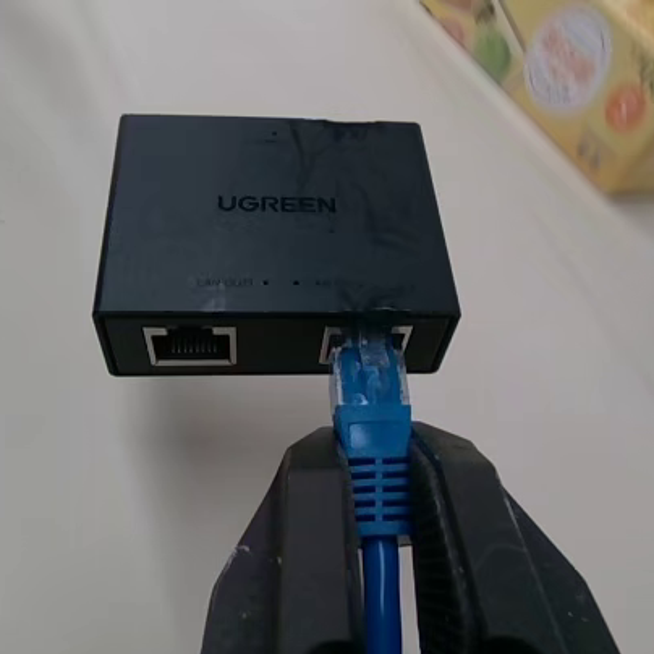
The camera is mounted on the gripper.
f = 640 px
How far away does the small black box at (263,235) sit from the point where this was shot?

around 103 mm

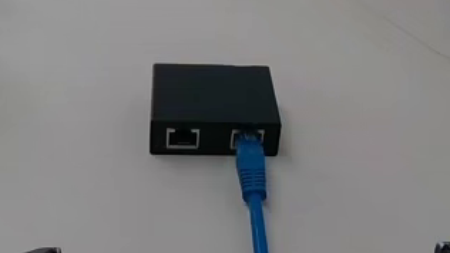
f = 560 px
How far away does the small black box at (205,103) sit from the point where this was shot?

around 239 mm

